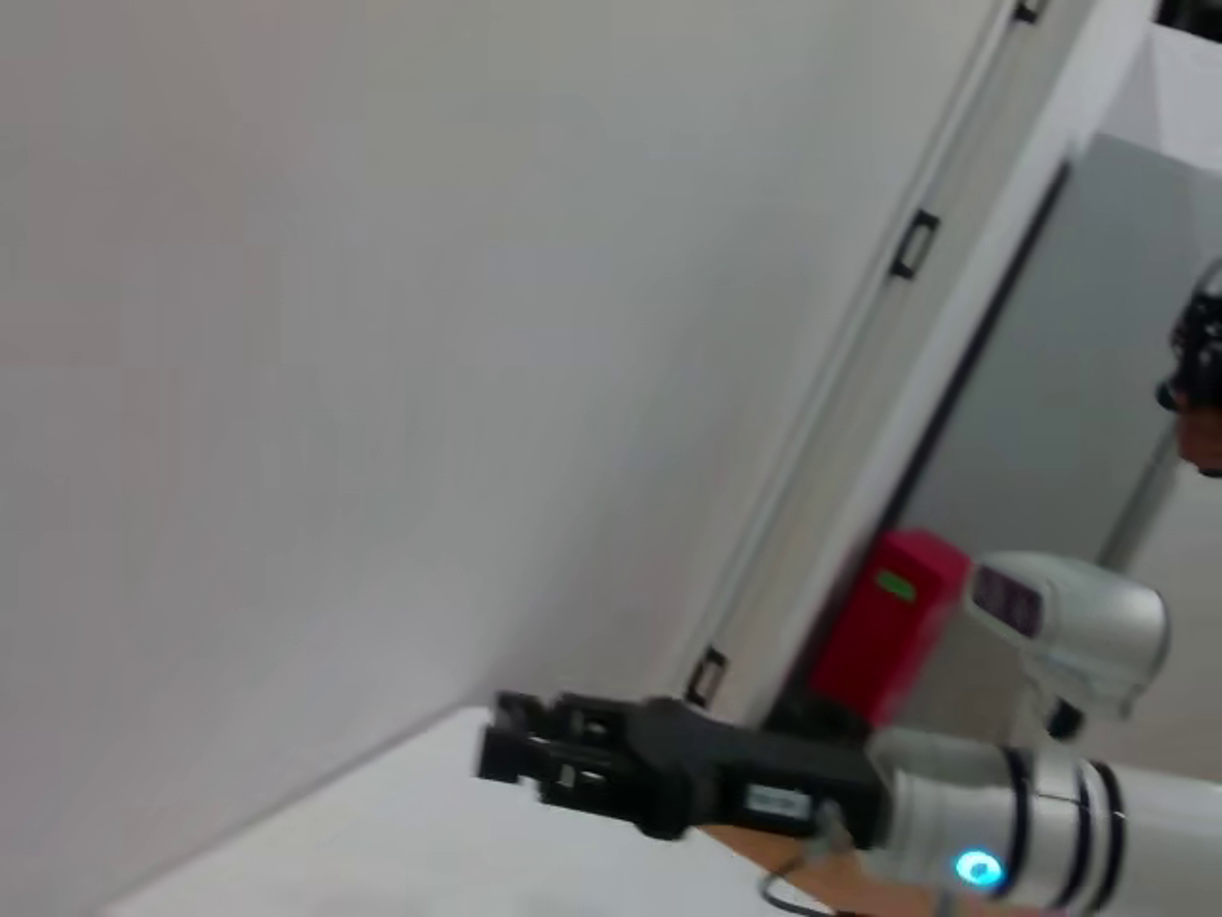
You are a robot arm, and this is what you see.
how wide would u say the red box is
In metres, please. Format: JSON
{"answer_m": 0.23}
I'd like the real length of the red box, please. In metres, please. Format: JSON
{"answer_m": 0.45}
